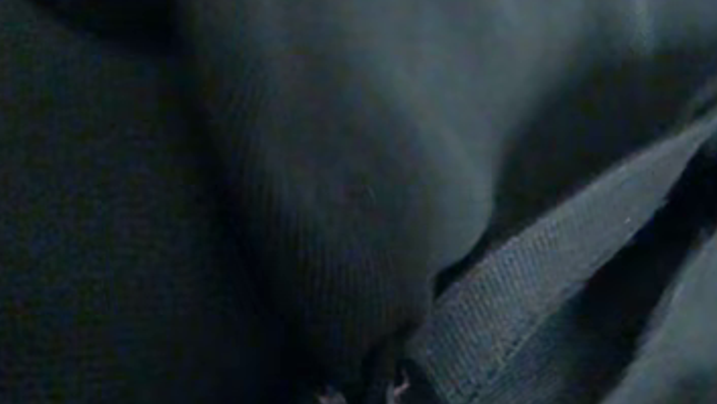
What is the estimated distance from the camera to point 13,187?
0.286 ft

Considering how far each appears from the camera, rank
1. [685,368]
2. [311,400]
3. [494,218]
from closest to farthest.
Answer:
[311,400], [494,218], [685,368]

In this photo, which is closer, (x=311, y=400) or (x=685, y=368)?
(x=311, y=400)

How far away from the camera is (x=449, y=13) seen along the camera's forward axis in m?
0.131

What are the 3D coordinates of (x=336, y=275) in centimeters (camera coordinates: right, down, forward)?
(-0.3, 1.1, 10.5)

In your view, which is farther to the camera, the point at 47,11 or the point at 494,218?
the point at 494,218

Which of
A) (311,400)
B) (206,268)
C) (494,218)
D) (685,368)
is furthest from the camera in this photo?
(685,368)

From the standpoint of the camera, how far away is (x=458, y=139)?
0.415ft

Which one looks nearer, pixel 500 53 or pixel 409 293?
pixel 409 293

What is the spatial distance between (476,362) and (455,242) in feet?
0.072

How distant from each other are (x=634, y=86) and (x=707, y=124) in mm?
22

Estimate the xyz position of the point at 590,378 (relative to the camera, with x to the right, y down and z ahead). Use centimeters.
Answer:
(4.7, 3.6, 13.6)

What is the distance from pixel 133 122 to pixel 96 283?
0.077 ft

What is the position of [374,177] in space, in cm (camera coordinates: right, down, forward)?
(0.3, -0.4, 11.1)

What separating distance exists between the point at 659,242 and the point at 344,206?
0.297 feet

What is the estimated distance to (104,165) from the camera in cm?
9.4

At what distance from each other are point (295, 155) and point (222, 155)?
0.011 metres

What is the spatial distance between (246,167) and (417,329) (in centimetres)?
3.9

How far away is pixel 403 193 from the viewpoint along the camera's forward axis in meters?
0.113

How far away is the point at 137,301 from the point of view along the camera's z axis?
9.3 cm

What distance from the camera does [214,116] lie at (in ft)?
0.333

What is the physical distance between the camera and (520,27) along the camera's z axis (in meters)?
0.144

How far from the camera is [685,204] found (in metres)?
0.164
